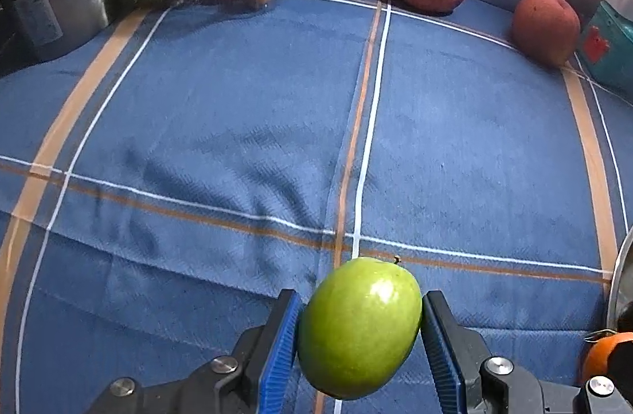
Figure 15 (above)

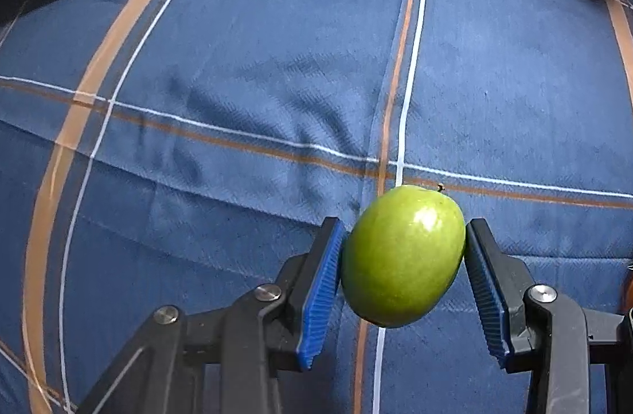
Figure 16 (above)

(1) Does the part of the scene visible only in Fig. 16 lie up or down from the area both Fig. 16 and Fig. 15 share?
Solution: down
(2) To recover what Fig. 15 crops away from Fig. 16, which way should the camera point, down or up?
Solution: down
